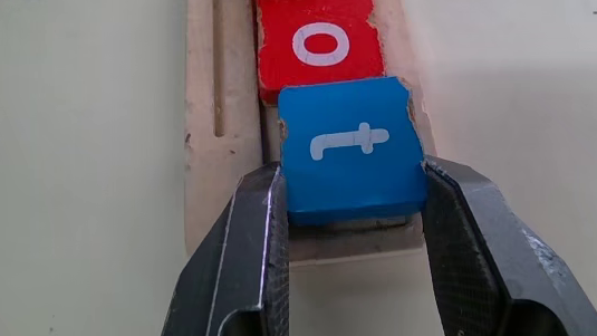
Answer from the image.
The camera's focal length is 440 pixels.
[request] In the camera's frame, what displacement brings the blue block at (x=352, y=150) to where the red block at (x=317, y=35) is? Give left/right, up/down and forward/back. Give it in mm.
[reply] left: 7, up: 30 and forward: 19
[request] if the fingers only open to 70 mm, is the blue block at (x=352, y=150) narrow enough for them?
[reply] yes
